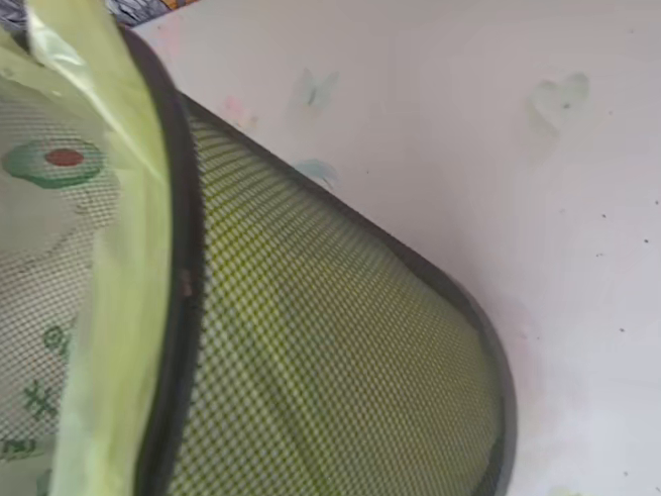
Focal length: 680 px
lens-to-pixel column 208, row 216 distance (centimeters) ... 18.8
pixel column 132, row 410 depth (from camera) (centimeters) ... 16.0
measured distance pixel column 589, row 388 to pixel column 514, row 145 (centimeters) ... 13.6
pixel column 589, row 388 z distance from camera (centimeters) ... 36.9
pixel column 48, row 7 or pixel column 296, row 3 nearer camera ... pixel column 48, row 7
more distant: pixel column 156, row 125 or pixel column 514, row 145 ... pixel column 514, row 145
